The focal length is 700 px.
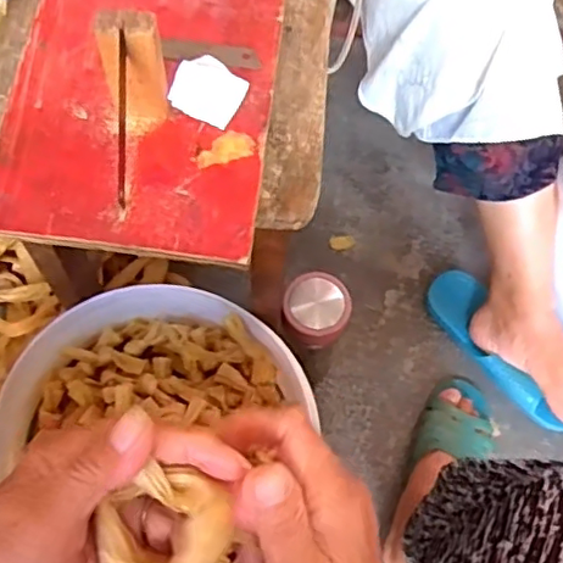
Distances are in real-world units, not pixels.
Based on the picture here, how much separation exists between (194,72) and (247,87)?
0.122ft

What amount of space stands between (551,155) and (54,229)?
54.9cm

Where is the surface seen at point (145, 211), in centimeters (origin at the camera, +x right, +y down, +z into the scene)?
(-8.2, -4.2, 41.9)

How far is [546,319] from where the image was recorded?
77.0 cm

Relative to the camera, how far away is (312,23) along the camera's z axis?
0.50 m

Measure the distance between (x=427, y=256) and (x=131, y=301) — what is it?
0.44 m

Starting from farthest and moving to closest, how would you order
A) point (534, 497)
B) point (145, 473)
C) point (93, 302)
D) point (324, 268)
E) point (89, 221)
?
point (324, 268) > point (93, 302) > point (89, 221) > point (534, 497) > point (145, 473)

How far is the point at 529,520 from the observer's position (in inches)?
14.46

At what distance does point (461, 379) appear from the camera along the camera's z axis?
0.84 metres

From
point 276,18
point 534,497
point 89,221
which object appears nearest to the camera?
point 534,497

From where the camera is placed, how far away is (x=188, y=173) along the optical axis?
43.0cm

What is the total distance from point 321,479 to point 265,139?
0.24 metres

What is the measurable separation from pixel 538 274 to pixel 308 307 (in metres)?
0.28

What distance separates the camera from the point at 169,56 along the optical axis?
17.50 inches

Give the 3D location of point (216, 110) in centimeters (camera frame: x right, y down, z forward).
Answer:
(-4.2, -10.9, 44.6)

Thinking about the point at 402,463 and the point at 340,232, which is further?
the point at 340,232

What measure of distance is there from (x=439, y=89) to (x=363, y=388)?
35.5 centimetres

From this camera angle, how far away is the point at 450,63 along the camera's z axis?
2.443ft

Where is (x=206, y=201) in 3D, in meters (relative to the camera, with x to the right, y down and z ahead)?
(-0.046, -0.048, 0.424)

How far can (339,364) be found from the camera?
0.85 meters

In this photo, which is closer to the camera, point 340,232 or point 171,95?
point 171,95

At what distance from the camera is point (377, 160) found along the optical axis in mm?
967
